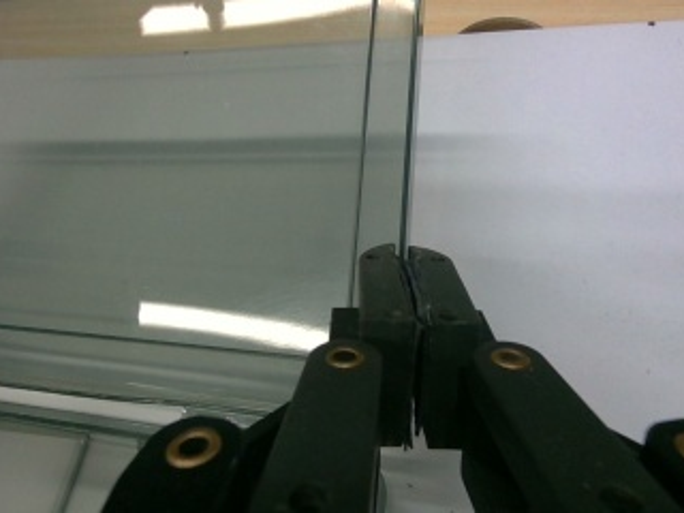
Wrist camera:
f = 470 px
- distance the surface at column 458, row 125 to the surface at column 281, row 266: 84 millimeters
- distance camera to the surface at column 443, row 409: 77 millimeters
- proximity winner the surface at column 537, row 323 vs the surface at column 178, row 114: the surface at column 537, row 323
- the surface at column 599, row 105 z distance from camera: 162 millimeters
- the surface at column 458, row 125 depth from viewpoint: 172 millimeters
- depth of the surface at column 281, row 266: 160 millimeters
